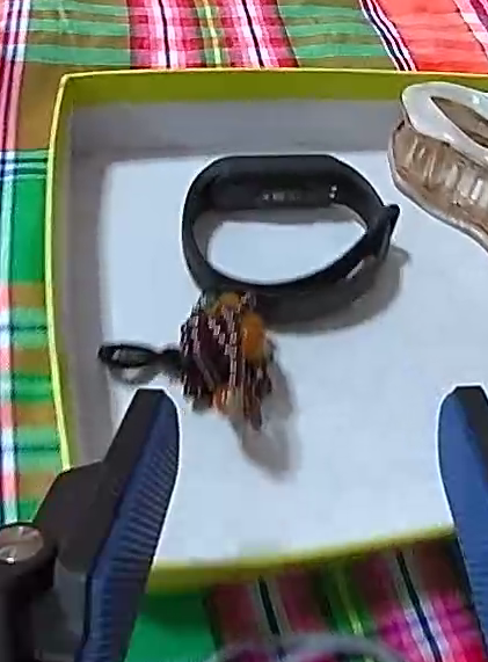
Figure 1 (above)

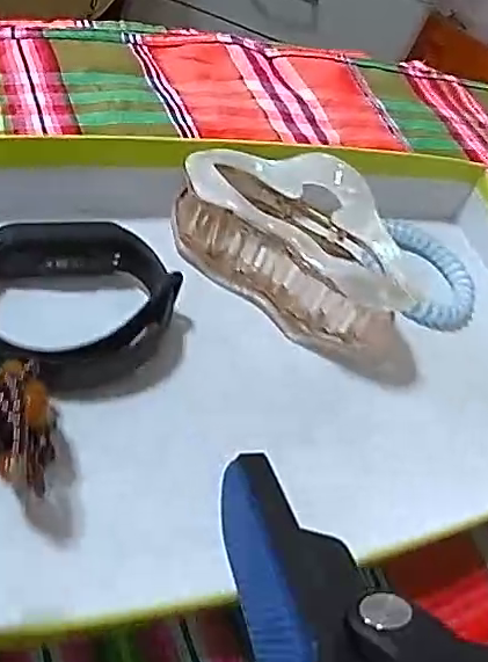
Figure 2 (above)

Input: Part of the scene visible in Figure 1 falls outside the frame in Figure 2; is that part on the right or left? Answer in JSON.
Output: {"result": "left"}
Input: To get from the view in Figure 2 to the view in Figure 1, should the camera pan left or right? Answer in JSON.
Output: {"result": "left"}
